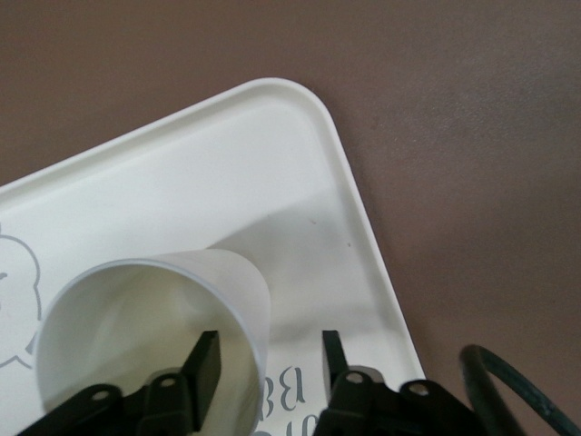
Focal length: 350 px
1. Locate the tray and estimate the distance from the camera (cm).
(228, 163), 18.7 cm
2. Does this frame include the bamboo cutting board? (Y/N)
N
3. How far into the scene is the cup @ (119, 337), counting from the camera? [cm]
Approximately 14.8 cm
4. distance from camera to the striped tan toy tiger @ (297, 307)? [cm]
The camera can't see the striped tan toy tiger from here.
